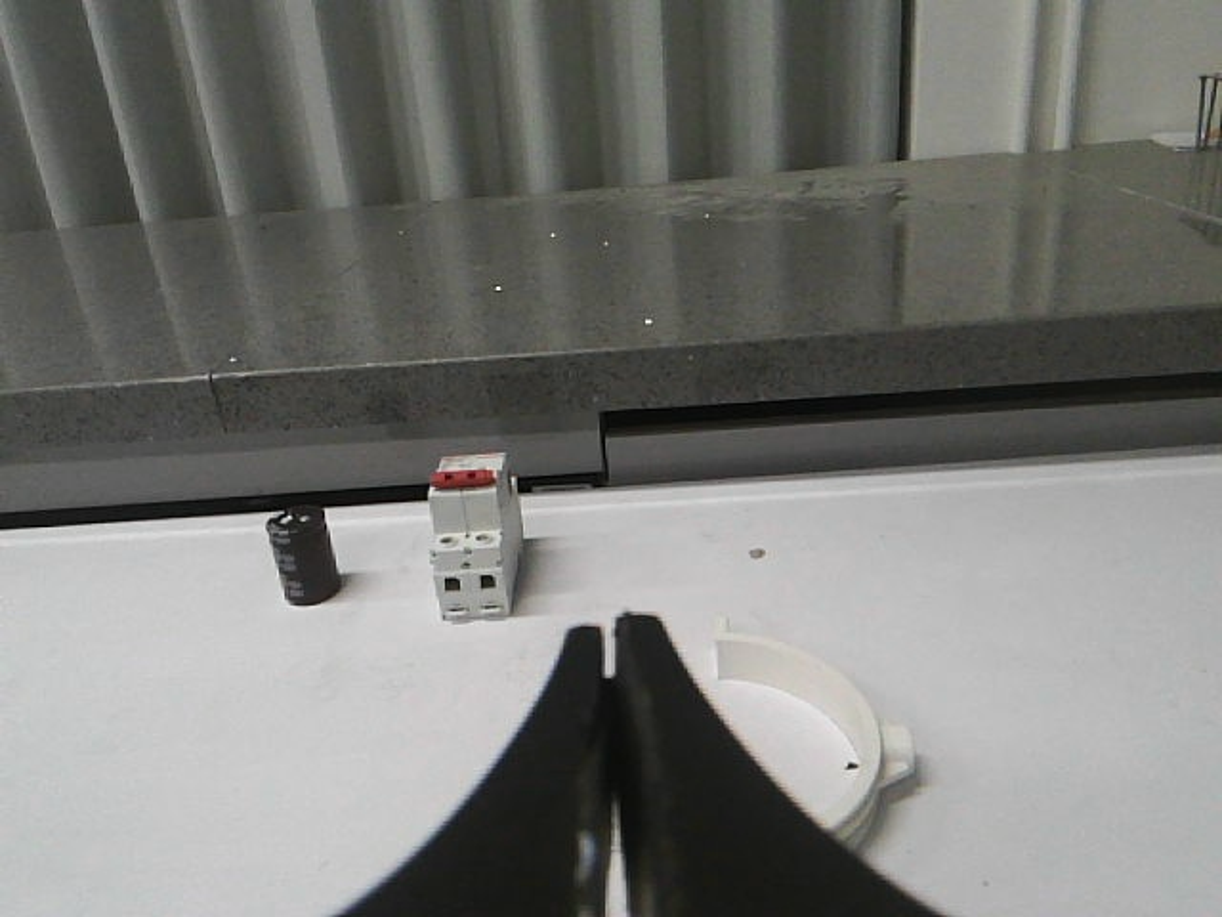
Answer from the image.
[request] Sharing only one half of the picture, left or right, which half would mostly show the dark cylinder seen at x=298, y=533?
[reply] Left.
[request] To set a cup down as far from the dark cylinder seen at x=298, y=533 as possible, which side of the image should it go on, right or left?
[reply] Right.
